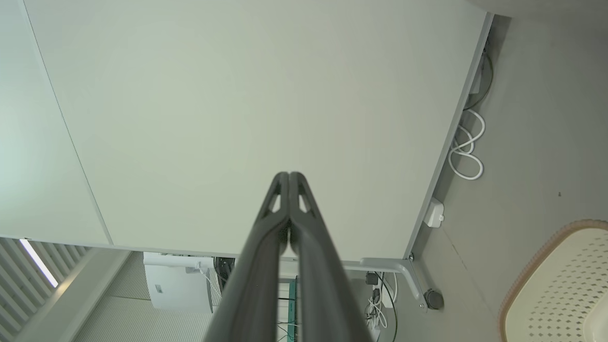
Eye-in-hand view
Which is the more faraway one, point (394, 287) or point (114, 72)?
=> point (394, 287)
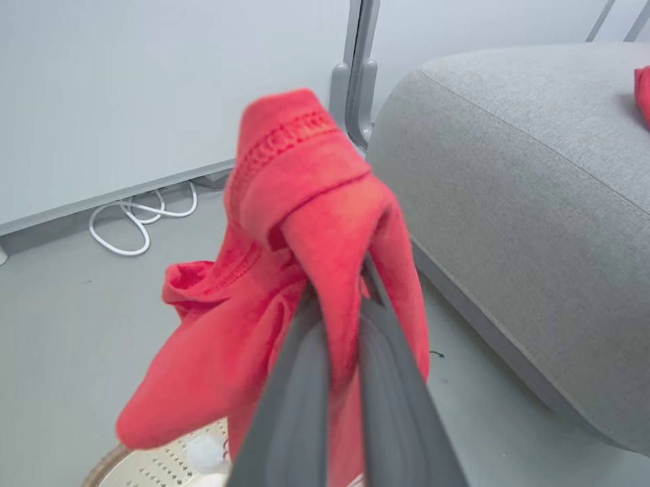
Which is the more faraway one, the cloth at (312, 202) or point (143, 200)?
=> point (143, 200)
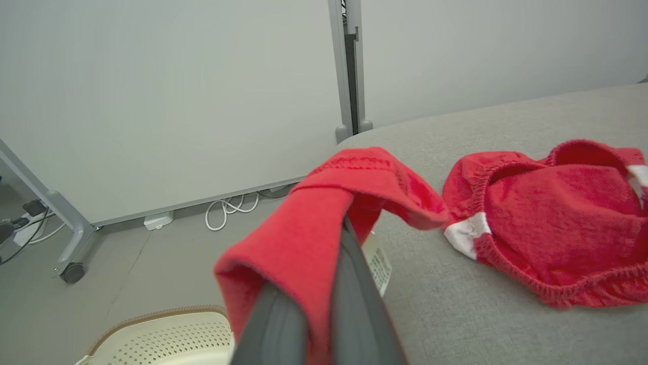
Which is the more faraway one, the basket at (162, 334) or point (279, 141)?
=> point (279, 141)
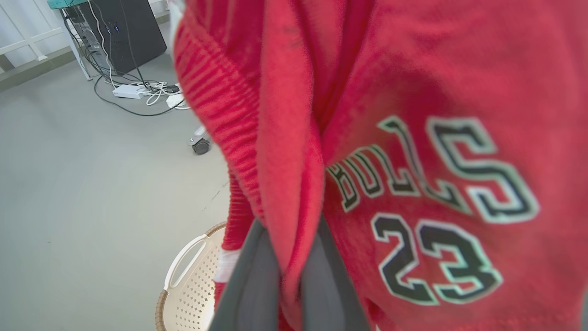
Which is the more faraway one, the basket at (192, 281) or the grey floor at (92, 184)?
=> the grey floor
